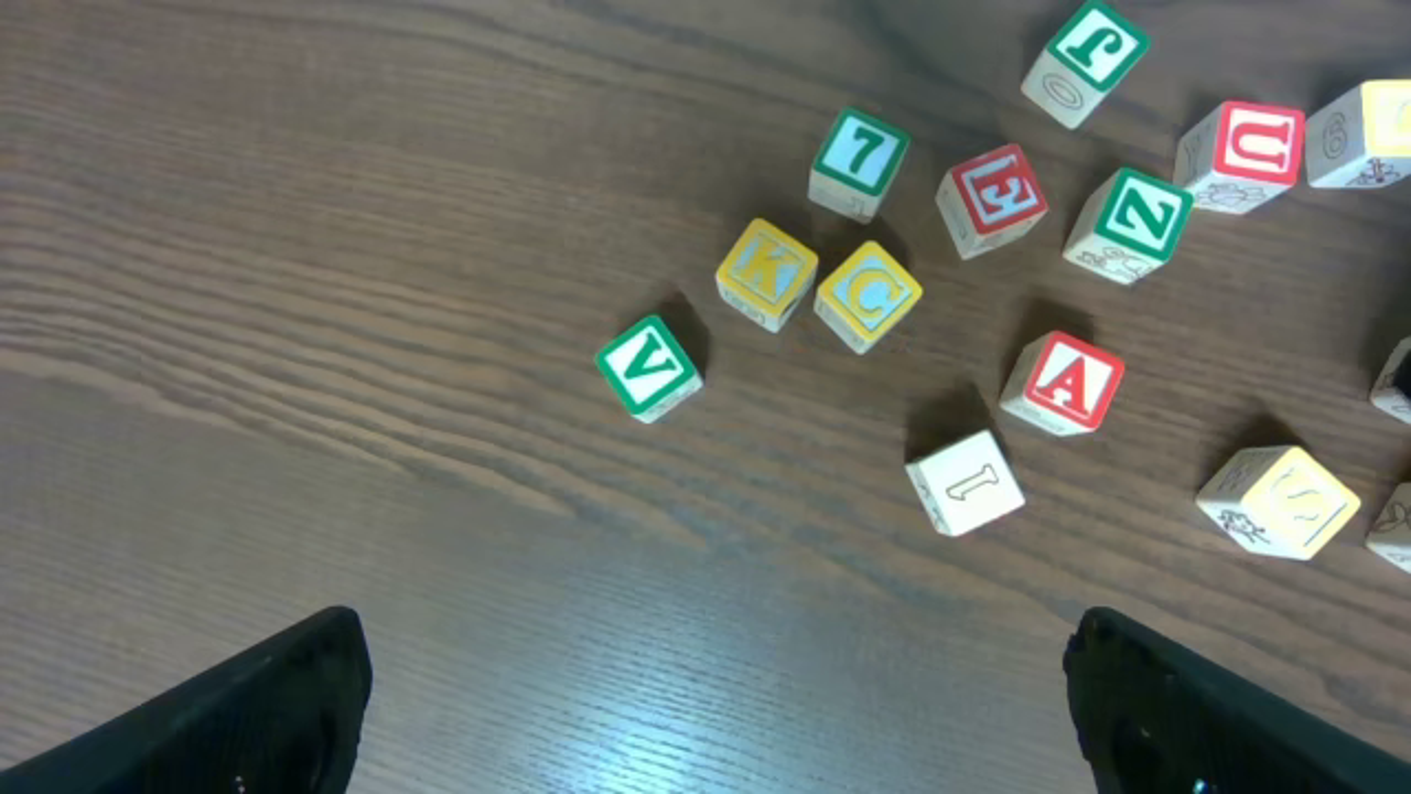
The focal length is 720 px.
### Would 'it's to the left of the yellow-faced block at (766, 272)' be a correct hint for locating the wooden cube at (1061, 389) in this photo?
no

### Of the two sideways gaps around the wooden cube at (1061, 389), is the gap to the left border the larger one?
yes

